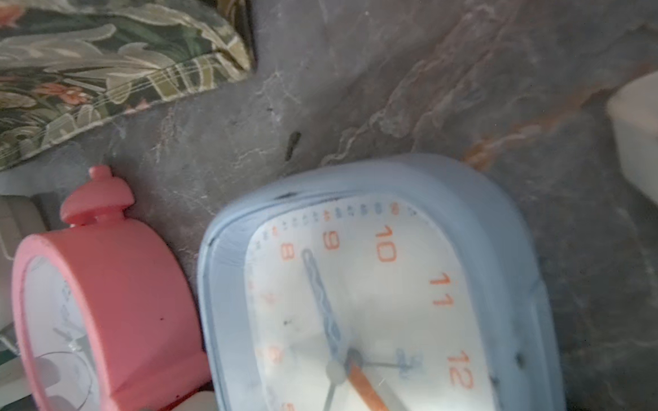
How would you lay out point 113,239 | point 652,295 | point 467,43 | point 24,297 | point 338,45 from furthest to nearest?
point 24,297
point 113,239
point 338,45
point 467,43
point 652,295

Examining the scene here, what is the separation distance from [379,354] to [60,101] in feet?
0.71

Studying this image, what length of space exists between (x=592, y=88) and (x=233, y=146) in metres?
0.12

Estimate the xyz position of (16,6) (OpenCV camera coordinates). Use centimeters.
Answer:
(-7.4, -4.4, 10.4)

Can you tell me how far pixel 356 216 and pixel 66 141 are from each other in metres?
0.24

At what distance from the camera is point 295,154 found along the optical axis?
0.450ft

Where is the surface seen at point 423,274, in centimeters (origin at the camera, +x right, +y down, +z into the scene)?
(2.0, 1.4, 7.8)

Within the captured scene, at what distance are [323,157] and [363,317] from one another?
5.7 cm

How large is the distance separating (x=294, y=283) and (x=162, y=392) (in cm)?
10.1

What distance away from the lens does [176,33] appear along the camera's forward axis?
14.2cm

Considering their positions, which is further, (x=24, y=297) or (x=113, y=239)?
(x=24, y=297)

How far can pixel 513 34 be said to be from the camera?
8.7 cm

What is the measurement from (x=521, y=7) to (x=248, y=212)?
8.2 centimetres

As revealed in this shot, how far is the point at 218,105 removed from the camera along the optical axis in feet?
0.53

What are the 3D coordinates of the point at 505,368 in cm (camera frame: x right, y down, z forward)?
(3.0, 2.6, 5.9)

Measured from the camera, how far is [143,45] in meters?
0.15

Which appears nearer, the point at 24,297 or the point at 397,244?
the point at 397,244

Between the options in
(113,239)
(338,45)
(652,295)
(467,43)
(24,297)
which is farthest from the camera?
(24,297)

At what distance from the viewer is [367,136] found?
0.12 meters

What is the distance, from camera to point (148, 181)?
0.20 meters

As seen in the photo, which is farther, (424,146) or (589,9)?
(424,146)

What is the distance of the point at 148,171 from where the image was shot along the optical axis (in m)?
0.20

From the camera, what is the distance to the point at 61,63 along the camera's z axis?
0.15 meters
